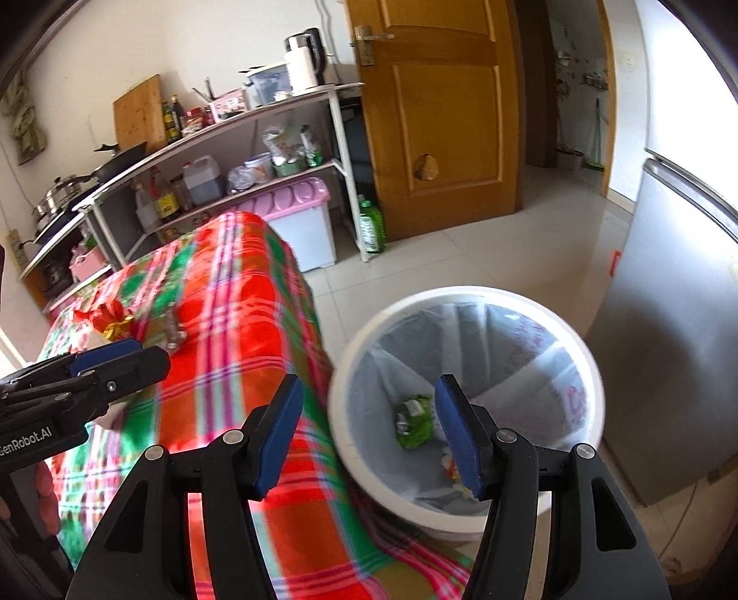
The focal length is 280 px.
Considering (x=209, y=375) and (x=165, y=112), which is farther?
(x=165, y=112)

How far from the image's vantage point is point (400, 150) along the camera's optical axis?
102.4 centimetres

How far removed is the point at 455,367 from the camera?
0.36 metres

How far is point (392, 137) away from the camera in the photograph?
0.98 m

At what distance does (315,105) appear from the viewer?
1.07m

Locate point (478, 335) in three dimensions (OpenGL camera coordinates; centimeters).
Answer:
(13.2, -2.9, -31.9)

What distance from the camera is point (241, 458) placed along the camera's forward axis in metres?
0.07

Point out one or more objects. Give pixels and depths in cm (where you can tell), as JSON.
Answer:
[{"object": "green plastic bottle", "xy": [371, 226], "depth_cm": 114.1}, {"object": "pale grey bag", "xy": [466, 309], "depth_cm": 30.6}, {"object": "crumpled green wrapper", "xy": [413, 423], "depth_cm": 32.4}, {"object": "pink lid", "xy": [302, 195], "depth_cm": 104.4}, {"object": "brown wooden door", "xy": [443, 116], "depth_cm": 95.5}, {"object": "tall silver refrigerator", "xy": [674, 323]}]

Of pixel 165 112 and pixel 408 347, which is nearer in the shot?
pixel 408 347

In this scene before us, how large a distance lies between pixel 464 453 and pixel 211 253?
1.358ft

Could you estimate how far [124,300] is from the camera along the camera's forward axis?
0.34 meters

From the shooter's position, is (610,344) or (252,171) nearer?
(610,344)

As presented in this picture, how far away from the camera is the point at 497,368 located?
33.4 cm

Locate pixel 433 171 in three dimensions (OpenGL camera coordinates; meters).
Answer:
(0.292, 0.608, -1.120)

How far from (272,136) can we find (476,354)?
3.513ft

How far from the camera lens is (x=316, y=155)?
111.0 centimetres

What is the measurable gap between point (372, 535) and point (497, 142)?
4.821 feet

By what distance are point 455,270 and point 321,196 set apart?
1.960ft
